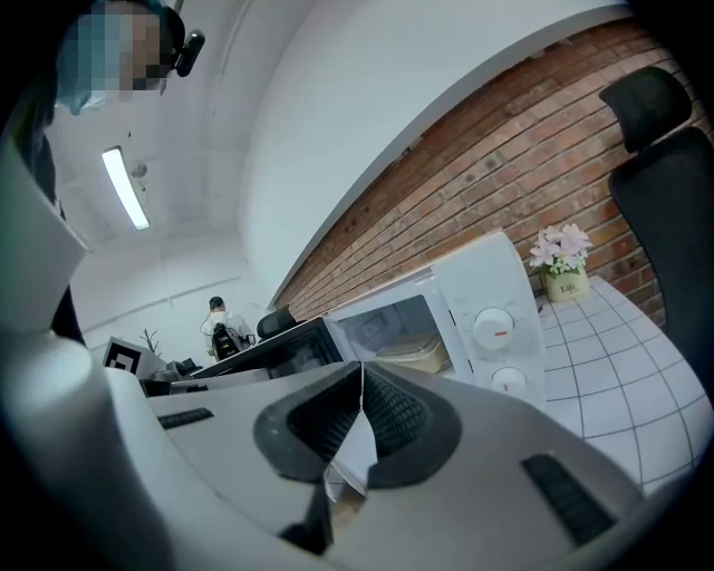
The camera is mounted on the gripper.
Q: At what distance from the camera does the surface at (254, 239) appear?
A: 1.94 m
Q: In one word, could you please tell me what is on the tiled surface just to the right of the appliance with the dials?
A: Flowers
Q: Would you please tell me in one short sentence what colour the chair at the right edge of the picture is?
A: The chair is black.
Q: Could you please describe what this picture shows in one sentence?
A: A fisheye view past a gripper's jaws shows a white microwave on a tiled surface in front of a brick wall, with a potted bunch of flowers, a black chair and people in the room.
